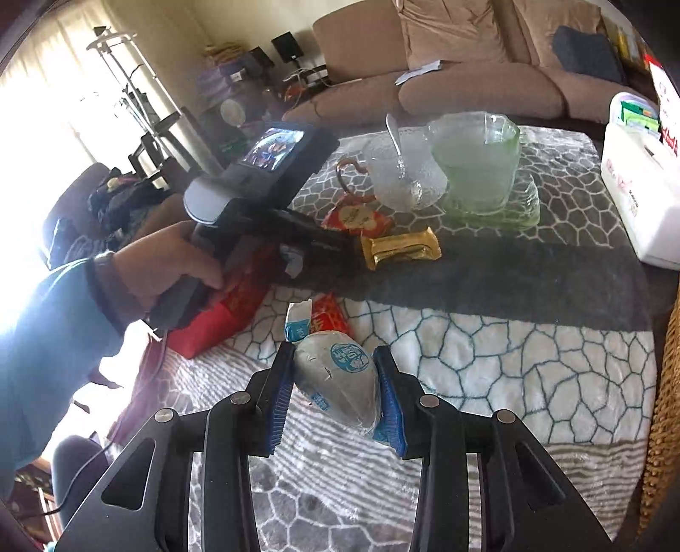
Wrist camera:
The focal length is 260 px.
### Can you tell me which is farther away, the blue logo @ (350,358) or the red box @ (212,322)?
My answer is the red box.

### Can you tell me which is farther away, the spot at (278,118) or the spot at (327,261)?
My answer is the spot at (278,118).

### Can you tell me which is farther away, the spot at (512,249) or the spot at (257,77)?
My answer is the spot at (257,77).

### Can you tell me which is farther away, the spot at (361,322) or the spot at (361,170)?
My answer is the spot at (361,170).

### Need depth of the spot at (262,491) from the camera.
It's 0.167 meters away.

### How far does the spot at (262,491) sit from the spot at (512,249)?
It comes to 0.325 meters.

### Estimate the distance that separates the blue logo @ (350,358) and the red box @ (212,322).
That's roughly 0.228 meters.

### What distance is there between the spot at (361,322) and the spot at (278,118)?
Somewhere around 1.302 meters.

